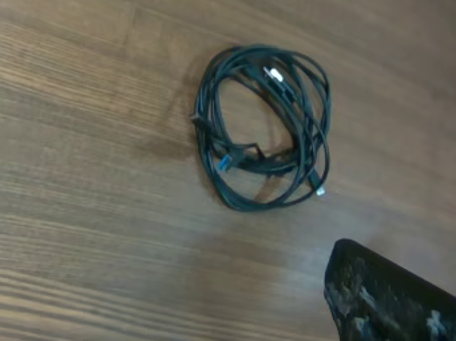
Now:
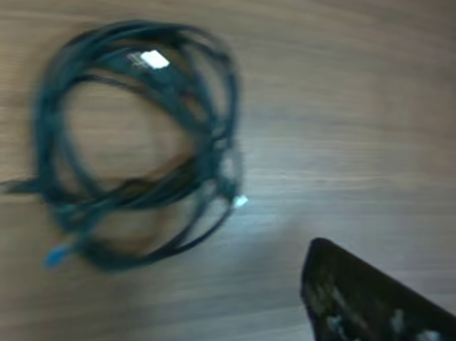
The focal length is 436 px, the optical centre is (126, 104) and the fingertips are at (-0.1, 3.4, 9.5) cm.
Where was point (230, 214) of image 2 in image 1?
[313, 198]
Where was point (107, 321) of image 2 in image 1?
[227, 245]
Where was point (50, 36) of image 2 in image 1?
[212, 46]
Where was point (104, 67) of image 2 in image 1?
[243, 73]
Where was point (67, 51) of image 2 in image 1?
[222, 56]
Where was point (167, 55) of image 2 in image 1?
[283, 74]
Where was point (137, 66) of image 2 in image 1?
[265, 75]
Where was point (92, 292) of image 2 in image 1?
[220, 220]
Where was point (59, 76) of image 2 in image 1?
[216, 70]
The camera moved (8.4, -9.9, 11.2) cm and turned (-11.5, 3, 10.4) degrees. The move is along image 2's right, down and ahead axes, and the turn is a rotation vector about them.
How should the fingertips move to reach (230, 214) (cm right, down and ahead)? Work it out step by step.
Match in image 1: (313, 198)
Lens distortion: small
Without the rotation = (313, 198) rotated by (11.5, -3, -10.4) degrees = (290, 77)
Disparity in y = 77 - 214 = -137 px
Pixels from centre = 77 - 104 = -27 px
Depth = (focal length * move down - pixels from centre * move ahead) / disparity = (436 * (-9.9) - (-27) * 11.2) / (-137) = (-4316.4 - (-302.4)) / (-137) = -4014 / (-137) = 29.3 cm
Right of the camera = (x - centre x) * depth / focal length = (230 - 126) * 29.3 / 436 = 7.0 cm
Down from the camera = (y - centre y) * depth / focal length = (214 - 104) * 29.3 / 436 = 7.4 cm
Offset = (right, down, depth) - fingertips = (7.0, 7.4, 29.3) - (-0.1, 3.4, 9.5) = (7.1, 4.0, 19.8) cm
If I closed now, would that point be between the fingertips? no
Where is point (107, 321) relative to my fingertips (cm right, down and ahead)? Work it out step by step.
Match in image 1: (227, 245)
Lens distortion: small
Without the rotation = (227, 245) rotated by (11.5, -3, -10.4) degrees = (215, 135)
Disparity in y = 135 - 321 = -186 px
Pixels from centre = 135 - 104 = 31 px
Depth = (focal length * move down - pixels from centre * move ahead) / disparity = (436 * (-9.9) - 31 * 11.2) / (-186) = (-4316.4 - 347.2) / (-186) = -4663.6 / (-186) = 25.1 cm
Right of the camera = (x - centre x) * depth / focal length = (107 - 126) * 25.1 / 436 = -1.1 cm
Down from the camera = (y - centre y) * depth / focal length = (321 - 104) * 25.1 / 436 = 12.5 cm
Offset = (right, down, depth) - fingertips = (-1.1, 12.5, 25.1) - (-0.1, 3.4, 9.5) = (-1.0, 9.1, 15.6) cm
If I closed now, would that point be between the fingertips? no
